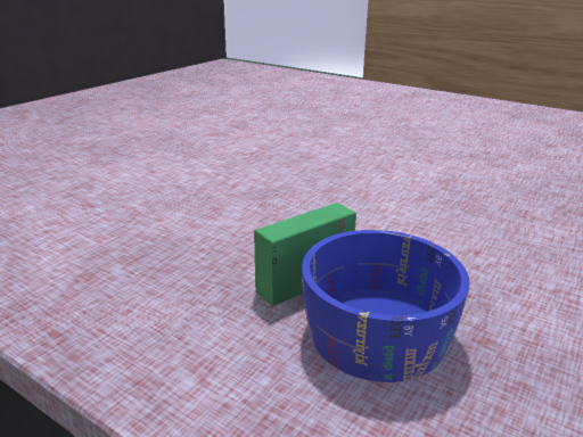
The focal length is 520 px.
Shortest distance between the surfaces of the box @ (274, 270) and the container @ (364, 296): 0.013 meters
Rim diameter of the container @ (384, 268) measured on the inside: 0.092 meters
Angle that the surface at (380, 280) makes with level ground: 80°
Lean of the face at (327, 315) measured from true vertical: 3°
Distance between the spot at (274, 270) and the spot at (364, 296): 0.068 meters
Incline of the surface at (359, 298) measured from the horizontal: 0°
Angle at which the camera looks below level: 27°
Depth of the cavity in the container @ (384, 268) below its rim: 0.044 meters
